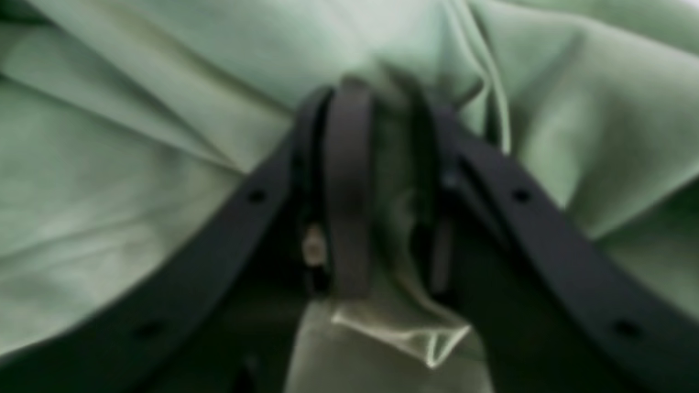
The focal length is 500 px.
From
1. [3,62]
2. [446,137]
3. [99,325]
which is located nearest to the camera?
[99,325]

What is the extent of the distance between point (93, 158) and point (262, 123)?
0.044 meters

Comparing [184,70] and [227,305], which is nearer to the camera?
[227,305]

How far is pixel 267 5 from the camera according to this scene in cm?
10.4

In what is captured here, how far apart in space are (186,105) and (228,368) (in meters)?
0.065

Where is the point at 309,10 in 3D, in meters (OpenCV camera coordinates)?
(-0.008, -0.039, 0.103)

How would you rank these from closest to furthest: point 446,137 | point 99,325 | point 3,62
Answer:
point 99,325 < point 446,137 < point 3,62

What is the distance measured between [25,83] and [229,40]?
0.053 metres

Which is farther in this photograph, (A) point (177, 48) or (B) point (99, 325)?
(A) point (177, 48)

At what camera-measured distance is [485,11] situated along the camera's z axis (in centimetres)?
10.0

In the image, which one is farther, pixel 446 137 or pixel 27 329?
pixel 27 329

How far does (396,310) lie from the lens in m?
0.108

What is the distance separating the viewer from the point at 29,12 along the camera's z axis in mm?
122

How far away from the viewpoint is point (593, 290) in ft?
0.197

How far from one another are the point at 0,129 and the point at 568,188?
0.432 feet

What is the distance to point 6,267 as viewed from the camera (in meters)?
0.128

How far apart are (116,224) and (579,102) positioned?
0.353ft

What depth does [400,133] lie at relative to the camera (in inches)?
4.22

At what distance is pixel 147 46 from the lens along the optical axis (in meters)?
0.113

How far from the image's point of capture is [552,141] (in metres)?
0.101

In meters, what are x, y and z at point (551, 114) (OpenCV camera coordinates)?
(0.042, -0.017, 0.101)

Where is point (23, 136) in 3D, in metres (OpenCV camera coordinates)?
(-0.077, -0.015, 0.125)
